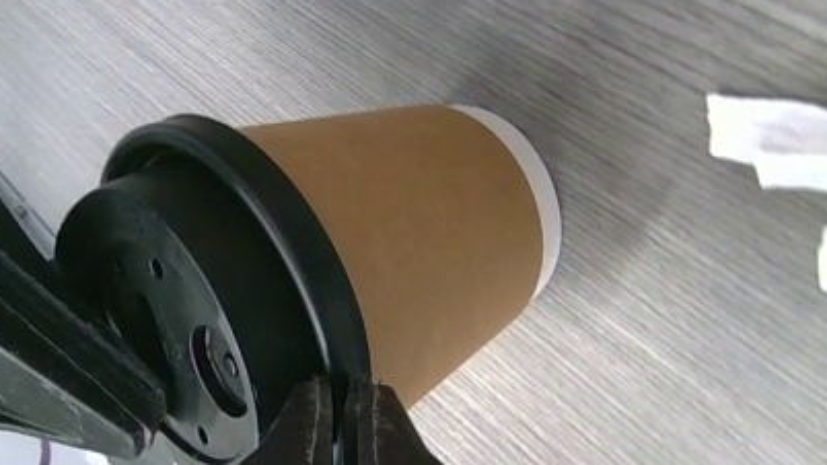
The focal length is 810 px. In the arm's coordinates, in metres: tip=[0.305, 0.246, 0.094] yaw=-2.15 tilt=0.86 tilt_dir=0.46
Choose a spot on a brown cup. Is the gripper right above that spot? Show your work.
Brown cup: pixel (435, 206)
Spot straight below the gripper: (438, 354)
Error right in the picture ≈ -0.014 m
Error up in the picture ≈ 0.024 m
Picture right, in the arm's axes = (cos(yaw), sin(yaw)) = (cos(-2.15), sin(-2.15)) = (-0.547, -0.837)
Picture up, in the arm's axes = (-sin(yaw), cos(yaw)) = (0.837, -0.547)
Move = error right × picture right + error up × picture up = -0.014 × (-0.547, -0.837) + 0.024 × (0.837, -0.547) = (0.028, -0.001) m
New position = tip + move = (0.305, 0.246) + (0.028, -0.001) = (0.333, 0.245) m
Length of the move = √(0.028² + (-0.001)²) = 0.028 m
Lined up (within 0.02 m)? 0.028 ≥ 0.02, so no
